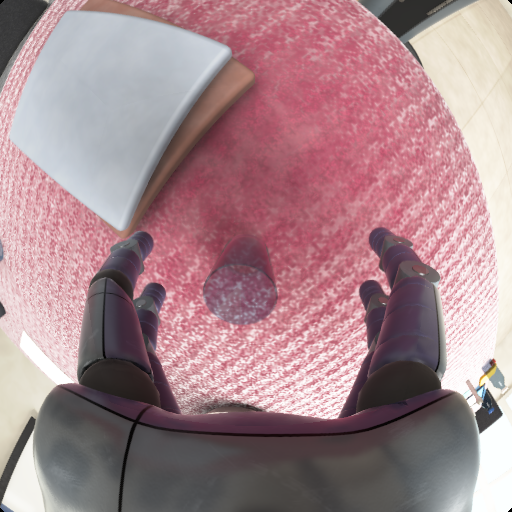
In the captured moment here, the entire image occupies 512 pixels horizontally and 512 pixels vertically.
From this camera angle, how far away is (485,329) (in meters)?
0.37

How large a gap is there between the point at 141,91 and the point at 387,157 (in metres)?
0.30

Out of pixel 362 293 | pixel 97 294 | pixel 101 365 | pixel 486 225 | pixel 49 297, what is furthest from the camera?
pixel 49 297

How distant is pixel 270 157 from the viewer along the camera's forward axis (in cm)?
23.3

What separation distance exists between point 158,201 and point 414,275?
27.7cm

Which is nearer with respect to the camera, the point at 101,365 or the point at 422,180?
the point at 101,365

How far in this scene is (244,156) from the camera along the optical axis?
0.763 ft

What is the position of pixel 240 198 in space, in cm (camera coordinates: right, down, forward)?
(-1.9, -6.9, 25.4)

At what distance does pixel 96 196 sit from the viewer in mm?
201

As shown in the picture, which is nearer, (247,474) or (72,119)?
(247,474)

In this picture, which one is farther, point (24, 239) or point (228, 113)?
point (24, 239)

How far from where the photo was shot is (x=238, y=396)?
434 millimetres

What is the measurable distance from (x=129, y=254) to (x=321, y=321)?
11.98 inches

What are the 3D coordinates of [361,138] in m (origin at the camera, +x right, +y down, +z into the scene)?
(0.129, -0.144, 0.216)

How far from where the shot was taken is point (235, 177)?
24.3cm

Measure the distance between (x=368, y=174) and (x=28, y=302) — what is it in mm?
834

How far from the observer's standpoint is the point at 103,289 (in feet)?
0.22

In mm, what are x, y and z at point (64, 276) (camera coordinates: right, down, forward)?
(-383, 41, 312)

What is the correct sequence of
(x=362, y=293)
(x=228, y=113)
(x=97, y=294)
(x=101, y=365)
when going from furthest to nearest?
1. (x=228, y=113)
2. (x=362, y=293)
3. (x=97, y=294)
4. (x=101, y=365)

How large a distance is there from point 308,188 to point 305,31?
21.5 cm

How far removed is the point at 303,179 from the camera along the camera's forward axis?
0.24 m

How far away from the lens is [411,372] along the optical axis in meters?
0.04

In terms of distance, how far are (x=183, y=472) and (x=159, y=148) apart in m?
0.23
